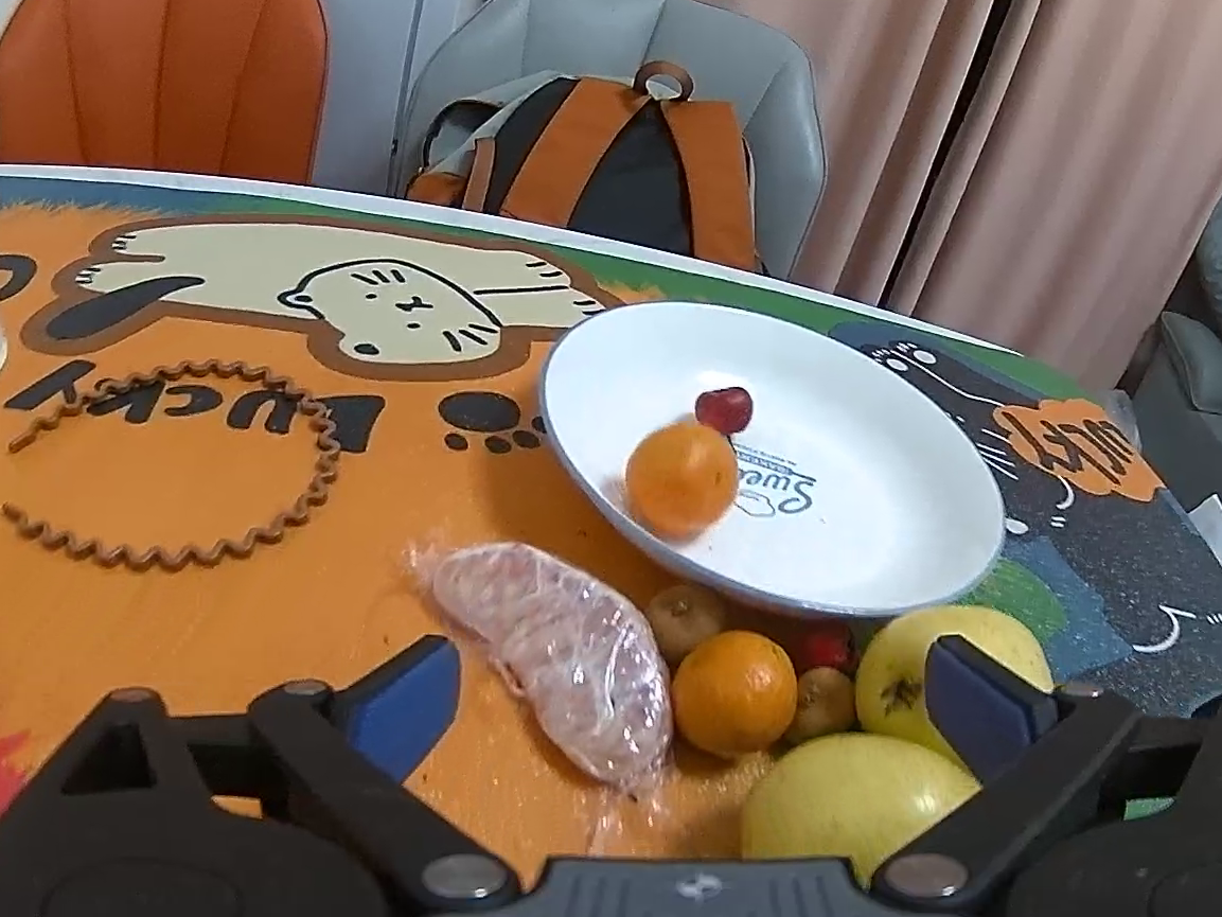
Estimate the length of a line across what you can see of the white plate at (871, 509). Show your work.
Physical size ≈ 19.7 cm
Opposite edges: (543, 374), (997, 550)
Apparent size = √((997 − 543)² + (550 − 374)²) = 487 px
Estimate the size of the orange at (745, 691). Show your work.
Physical size ≈ 3.7 cm
Opposite edges: (672, 704), (796, 683)
Apparent size = √((796 − 672)² + (704 − 683)²) = 126 px
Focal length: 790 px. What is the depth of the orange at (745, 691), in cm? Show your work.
Depth = focal length × physical size ÷ apparent size = 790 × 3.7 ÷ 126 = 23.2 cm
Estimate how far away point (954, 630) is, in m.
0.222
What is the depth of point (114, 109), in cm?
72.9
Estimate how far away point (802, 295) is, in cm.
56.0
